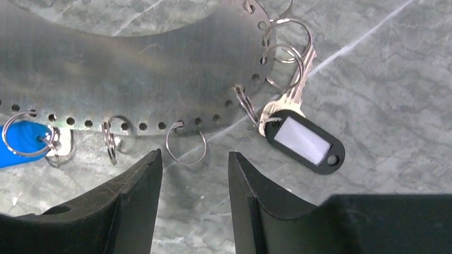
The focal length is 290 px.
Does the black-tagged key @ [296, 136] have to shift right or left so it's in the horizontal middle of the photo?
left
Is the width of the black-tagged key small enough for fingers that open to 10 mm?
No.
